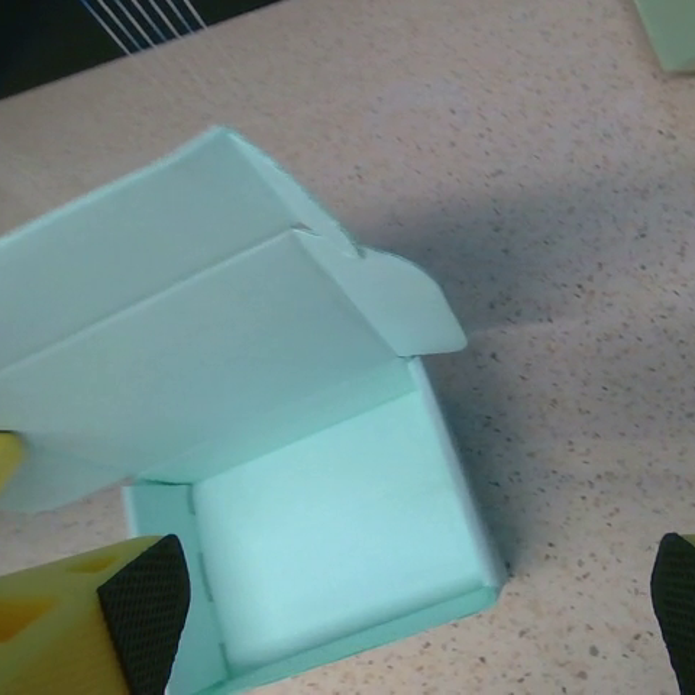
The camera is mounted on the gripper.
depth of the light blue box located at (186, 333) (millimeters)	189
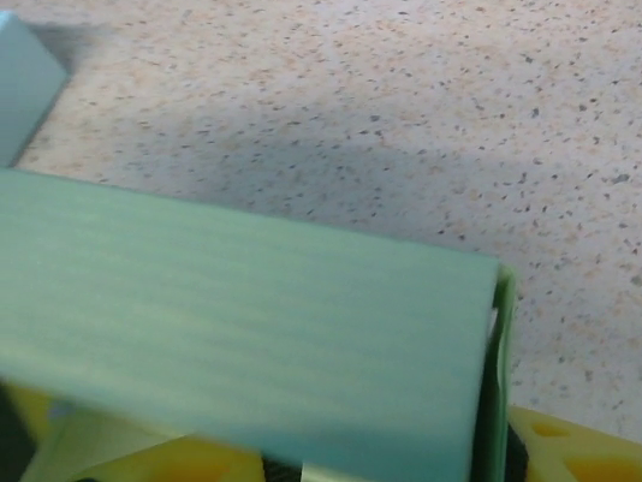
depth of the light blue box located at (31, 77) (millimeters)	231
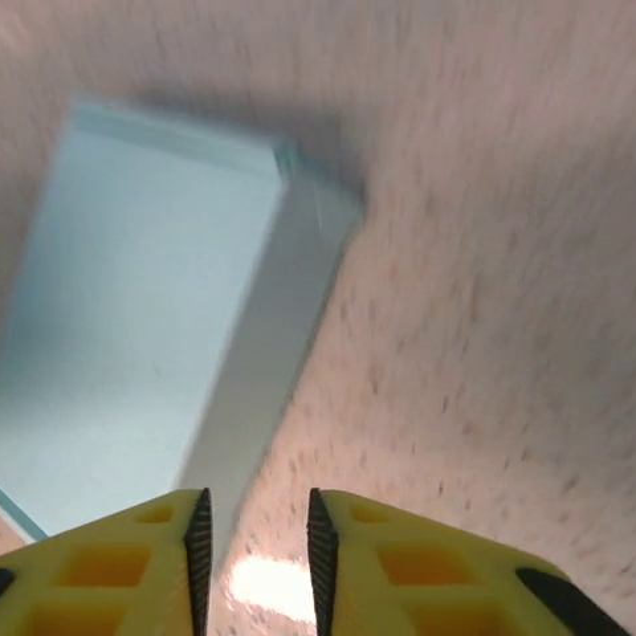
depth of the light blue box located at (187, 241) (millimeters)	158
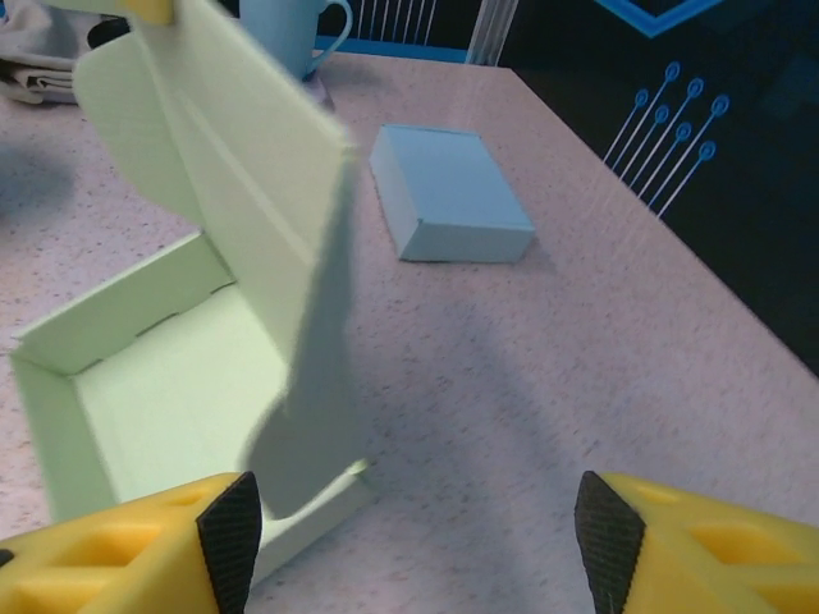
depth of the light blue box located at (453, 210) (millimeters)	403
